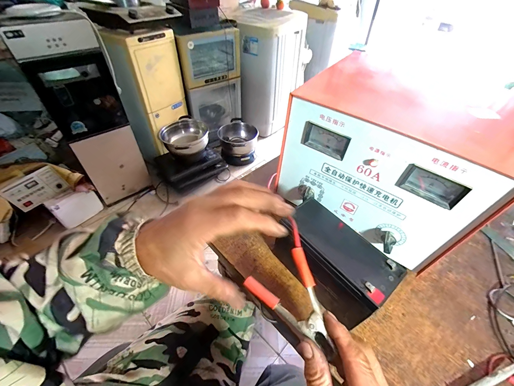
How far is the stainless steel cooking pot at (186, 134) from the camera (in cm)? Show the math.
Endpoints: (158, 137), (208, 137)
True span ≈ 31.2 cm
Span in pixels = 208 - 158 = 50 px
Focal length ≈ 240 px
Distance from the camera = focal length × true span / span in pixels = 240 × 31.2 / 50 = 149.8 cm
